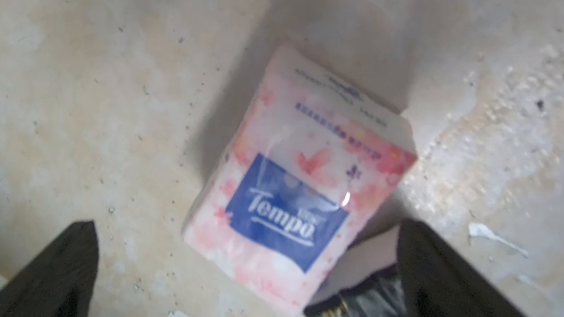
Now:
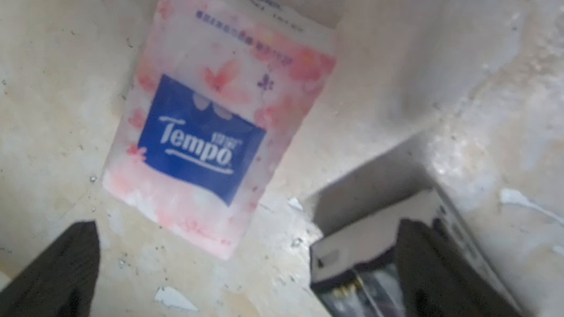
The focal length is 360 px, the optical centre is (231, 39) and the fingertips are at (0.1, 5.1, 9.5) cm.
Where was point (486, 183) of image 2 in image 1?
[456, 218]
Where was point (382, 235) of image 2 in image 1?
[364, 264]
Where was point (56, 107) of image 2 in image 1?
[80, 145]
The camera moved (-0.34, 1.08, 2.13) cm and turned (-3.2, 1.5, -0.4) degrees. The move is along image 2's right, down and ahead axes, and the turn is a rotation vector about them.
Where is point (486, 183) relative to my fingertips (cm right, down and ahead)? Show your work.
Same point in image 1: (456, 218)
Lens distortion: small
Without the rotation = (456, 218) rotated by (3.2, -1.5, 0.4) degrees = (437, 193)
Shift in x = 437 − 486 = -49 px
Pixels from centre = 437 − 231 = 206 px
Depth = (focal length × move right − pixels from centre × move ahead) / shift = (360 × (-0.34) − 206 × 2.13) / (-49) = (-122.4 − 438.78) / (-49) = -561.18 / (-49) = 11.5 cm
Right of the camera ≈ 8.2 cm
Down from the camera ≈ 4.3 cm
Offset = (right, down, depth) − fingertips = (8.2, 4.3, 11.5) − (0.1, 5.1, 9.5) = (8.1, -0.8, 2.0) cm
Would closing now pinch that exact spot? no
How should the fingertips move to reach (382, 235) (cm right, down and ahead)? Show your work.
Same point in image 1: (364, 264)
Lens distortion: small
Without the rotation = (364, 264) rotated by (3.2, -1.5, 0.4) degrees = (348, 236)
Shift in x = 348 − 382 = -34 px
Pixels from centre = 348 − 231 = 117 px
Depth = (focal length × move right − pixels from centre × move ahead) / shift = (360 × (-0.34) − 117 × 2.13) / (-34) = (-122.4 − 249.21) / (-34) = -371.61 / (-34) = 10.9 cm
Right of the camera ≈ 4.6 cm
Down from the camera ≈ 5.6 cm
Offset = (right, down, depth) − fingertips = (4.6, 5.6, 10.9) − (0.1, 5.1, 9.5) = (4.5, 0.5, 1.4) cm
Would closing now pinch that exact spot? maybe
